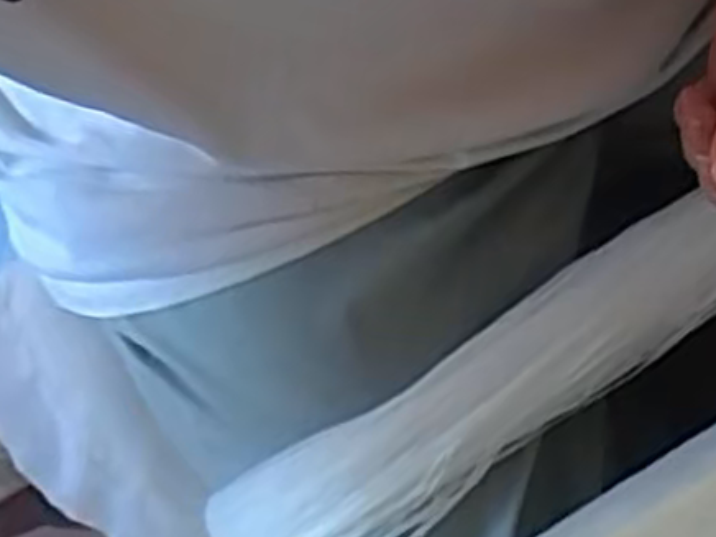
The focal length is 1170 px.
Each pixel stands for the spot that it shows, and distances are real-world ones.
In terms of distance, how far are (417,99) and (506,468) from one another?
165 millimetres

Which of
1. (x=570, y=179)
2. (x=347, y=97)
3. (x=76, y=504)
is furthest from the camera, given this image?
(x=76, y=504)

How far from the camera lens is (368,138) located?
18.64 inches

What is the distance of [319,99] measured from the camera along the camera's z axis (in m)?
0.444

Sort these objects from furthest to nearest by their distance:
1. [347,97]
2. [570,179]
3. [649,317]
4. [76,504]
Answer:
[76,504]
[570,179]
[649,317]
[347,97]

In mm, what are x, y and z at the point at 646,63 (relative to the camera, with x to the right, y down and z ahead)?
(123, -87, 487)

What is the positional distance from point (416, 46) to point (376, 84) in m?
0.022

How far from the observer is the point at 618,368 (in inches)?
19.52

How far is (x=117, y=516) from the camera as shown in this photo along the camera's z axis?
64.0cm

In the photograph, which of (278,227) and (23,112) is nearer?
(278,227)

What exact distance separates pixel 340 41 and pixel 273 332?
14.1cm

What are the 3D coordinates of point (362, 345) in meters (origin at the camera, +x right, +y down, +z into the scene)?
(0.002, 0.032, 0.503)

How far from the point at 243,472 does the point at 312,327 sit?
0.073m

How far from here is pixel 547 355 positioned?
50.6cm

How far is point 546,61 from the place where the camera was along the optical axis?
18.58 inches

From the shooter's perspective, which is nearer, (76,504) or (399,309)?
(399,309)

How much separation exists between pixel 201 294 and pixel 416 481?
12.2 cm

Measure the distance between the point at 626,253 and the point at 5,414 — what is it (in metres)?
0.339

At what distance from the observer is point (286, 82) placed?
0.430 meters

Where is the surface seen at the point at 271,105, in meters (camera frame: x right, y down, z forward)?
(-0.031, -0.060, 0.437)

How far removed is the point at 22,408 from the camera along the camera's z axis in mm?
643

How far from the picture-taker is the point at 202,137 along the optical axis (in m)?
0.438
